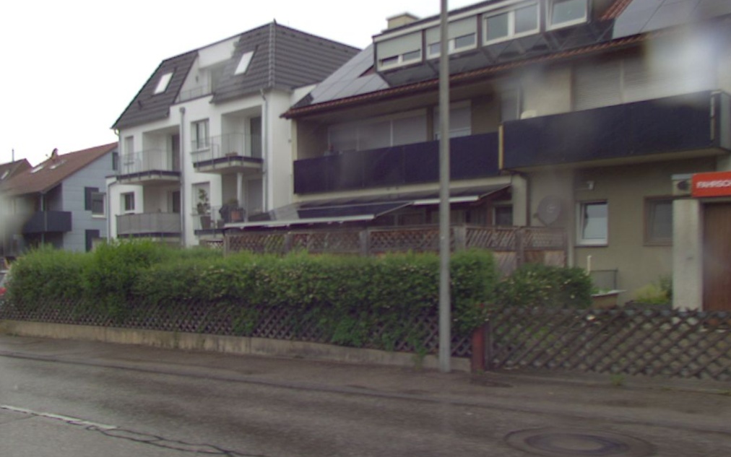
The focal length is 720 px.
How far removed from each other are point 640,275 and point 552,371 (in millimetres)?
9557

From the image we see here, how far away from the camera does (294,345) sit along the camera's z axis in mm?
12337

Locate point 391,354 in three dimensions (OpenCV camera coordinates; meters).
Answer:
(0.39, 1.91, 11.27)

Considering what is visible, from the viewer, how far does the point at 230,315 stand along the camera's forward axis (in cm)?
1328

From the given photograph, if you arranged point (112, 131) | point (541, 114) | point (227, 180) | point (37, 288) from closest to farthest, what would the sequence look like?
point (37, 288) < point (541, 114) < point (227, 180) < point (112, 131)

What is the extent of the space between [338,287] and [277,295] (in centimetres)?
134

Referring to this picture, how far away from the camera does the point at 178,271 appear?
13.8m

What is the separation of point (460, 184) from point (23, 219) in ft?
105

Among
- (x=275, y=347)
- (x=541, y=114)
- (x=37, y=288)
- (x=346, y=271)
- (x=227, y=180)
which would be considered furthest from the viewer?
(x=227, y=180)

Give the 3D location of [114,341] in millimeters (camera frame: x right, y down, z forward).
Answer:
(-5462, 2369, 15099)

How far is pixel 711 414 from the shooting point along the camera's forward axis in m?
8.51

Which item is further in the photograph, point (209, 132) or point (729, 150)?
point (209, 132)

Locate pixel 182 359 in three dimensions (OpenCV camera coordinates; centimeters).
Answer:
(-331, 228, 1261)

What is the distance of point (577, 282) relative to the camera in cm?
1344

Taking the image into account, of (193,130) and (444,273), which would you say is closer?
(444,273)

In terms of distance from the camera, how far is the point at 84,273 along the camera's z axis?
15.2m

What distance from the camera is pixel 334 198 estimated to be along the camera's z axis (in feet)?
82.8

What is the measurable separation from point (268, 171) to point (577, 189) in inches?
544

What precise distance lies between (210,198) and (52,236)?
17.4m

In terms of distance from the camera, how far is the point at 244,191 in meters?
32.1

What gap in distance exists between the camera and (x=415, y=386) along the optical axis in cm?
942

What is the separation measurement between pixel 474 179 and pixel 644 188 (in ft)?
15.6
